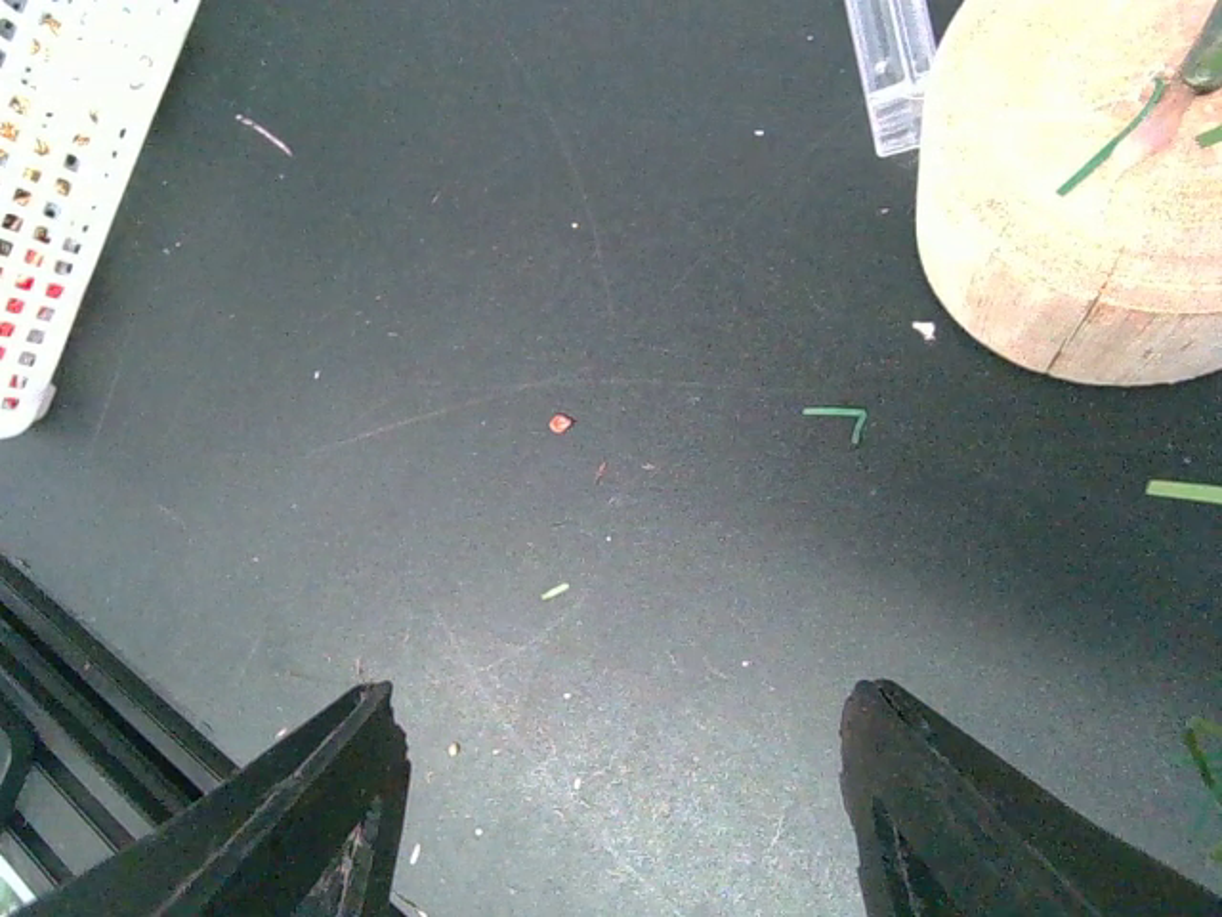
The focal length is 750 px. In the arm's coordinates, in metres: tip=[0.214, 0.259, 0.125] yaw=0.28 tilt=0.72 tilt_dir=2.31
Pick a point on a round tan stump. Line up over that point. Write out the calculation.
Round tan stump: pixel (1066, 167)
Going straight down, the gripper lands at: (777, 654)
Offset right in the image ≈ 0.069 m
Offset up in the image ≈ 0.099 m
Image right, in the arm's axes = (cos(yaw), sin(yaw)) = (cos(0.28), sin(0.28)) = (0.961, 0.276)
Image up, in the arm's axes = (-sin(yaw), cos(yaw)) = (-0.276, 0.961)
Move = offset right × image right + offset up × image up = 0.069 × (0.961, 0.276) + 0.099 × (-0.276, 0.961) = (0.039, 0.114) m
New position = tip + move = (0.214, 0.259) + (0.039, 0.114) = (0.253, 0.373) m
Distance to move = √(0.039² + 0.114²) = 0.120 m
Lined up already (within 0.02 m)? 0.120 ≥ 0.02, so no
